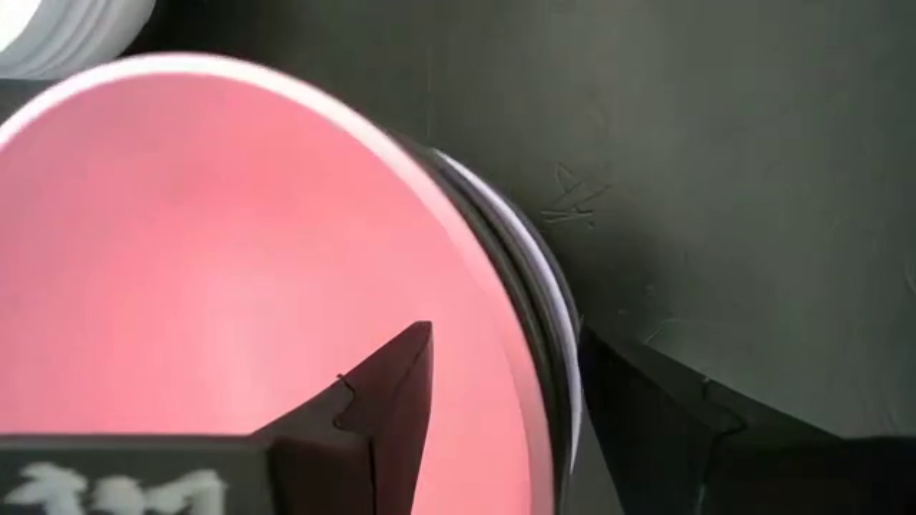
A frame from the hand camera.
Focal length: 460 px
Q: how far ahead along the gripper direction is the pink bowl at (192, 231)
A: 4.0 cm.
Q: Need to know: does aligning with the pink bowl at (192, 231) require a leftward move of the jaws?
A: Yes.
